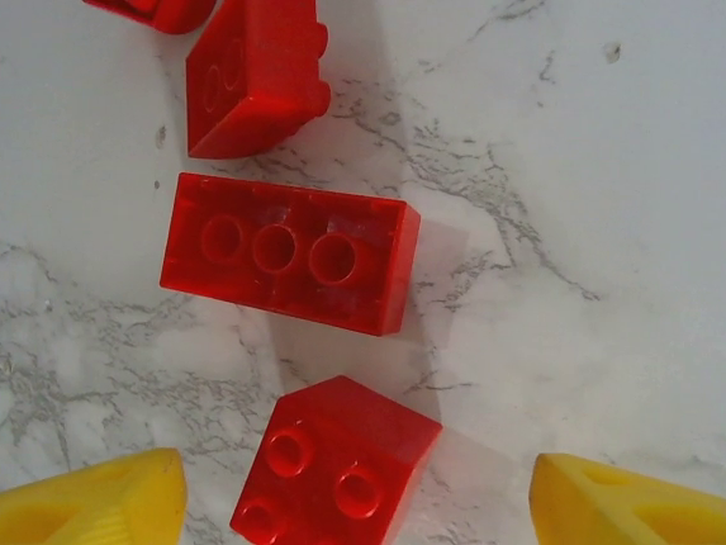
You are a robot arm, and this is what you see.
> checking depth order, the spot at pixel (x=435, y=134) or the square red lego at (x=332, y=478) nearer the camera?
The square red lego at (x=332, y=478) is nearer.
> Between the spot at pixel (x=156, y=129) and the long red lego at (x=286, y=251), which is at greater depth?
The spot at pixel (x=156, y=129) is further.
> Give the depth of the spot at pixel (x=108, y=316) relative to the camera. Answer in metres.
Estimated at 0.167 metres.
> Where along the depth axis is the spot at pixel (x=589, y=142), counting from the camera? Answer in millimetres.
Roughly 124 millimetres from the viewpoint.
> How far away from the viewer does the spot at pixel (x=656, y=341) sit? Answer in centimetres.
It's 11.6 centimetres away.
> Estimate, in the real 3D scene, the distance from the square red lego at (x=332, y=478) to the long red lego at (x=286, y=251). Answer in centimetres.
My estimate is 5.7 centimetres.
